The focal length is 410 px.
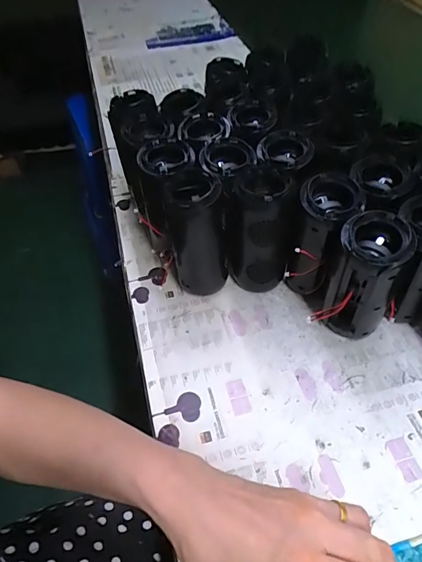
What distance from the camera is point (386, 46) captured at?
1293mm

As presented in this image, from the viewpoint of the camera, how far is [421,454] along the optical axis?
0.370 m

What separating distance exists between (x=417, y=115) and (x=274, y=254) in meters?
1.190

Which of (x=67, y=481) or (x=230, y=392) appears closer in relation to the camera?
(x=67, y=481)

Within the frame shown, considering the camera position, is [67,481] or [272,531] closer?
[272,531]

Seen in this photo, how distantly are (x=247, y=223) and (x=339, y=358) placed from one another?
0.175 meters

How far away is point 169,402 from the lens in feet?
1.326

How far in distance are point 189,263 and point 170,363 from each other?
0.139m

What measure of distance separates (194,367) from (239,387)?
51 mm

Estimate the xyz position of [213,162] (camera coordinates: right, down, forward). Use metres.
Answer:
(0.003, -0.131, 0.446)

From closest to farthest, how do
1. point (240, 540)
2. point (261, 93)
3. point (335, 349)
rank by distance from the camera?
point (240, 540) → point (335, 349) → point (261, 93)

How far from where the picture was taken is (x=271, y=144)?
467mm

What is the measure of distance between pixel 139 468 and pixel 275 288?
0.276 metres

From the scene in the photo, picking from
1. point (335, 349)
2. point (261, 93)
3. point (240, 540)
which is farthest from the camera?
point (261, 93)

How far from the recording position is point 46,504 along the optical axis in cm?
50.5

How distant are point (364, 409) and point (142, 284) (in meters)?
0.287

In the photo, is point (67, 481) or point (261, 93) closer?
point (67, 481)

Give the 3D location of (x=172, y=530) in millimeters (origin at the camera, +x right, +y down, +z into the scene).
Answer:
(-24, 159, 258)

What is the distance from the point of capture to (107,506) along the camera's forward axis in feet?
1.510

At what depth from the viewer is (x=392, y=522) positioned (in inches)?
13.10

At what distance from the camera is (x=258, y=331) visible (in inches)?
18.08

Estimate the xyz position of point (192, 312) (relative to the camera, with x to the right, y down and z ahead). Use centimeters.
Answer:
(-2.2, 3.7, 47.7)

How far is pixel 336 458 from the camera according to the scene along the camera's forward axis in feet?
1.209
